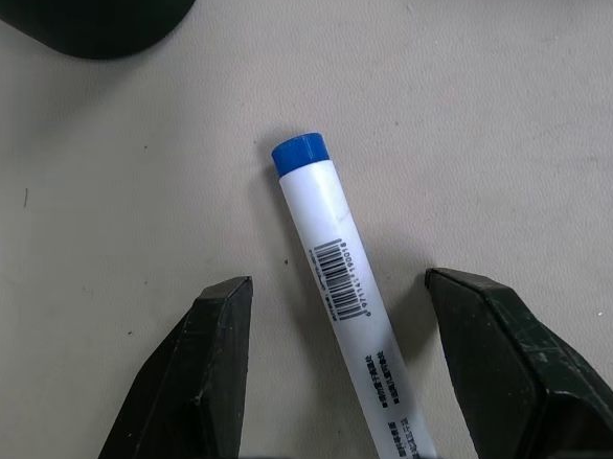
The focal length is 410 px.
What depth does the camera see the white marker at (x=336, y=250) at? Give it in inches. 4in
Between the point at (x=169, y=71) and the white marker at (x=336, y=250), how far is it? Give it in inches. 3in
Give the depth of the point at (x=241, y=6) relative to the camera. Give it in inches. 4in
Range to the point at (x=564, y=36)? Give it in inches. 4in
